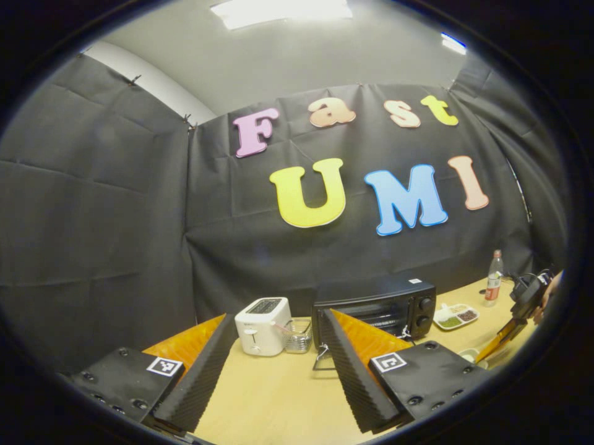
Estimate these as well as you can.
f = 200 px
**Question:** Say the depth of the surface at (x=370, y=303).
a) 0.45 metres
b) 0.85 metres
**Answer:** a

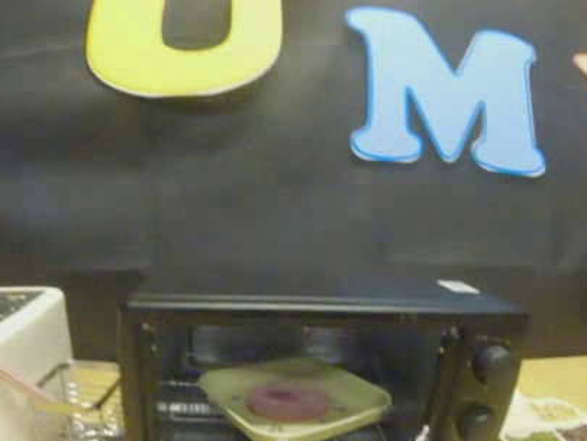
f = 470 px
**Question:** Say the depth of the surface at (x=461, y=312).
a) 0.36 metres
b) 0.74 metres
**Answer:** a

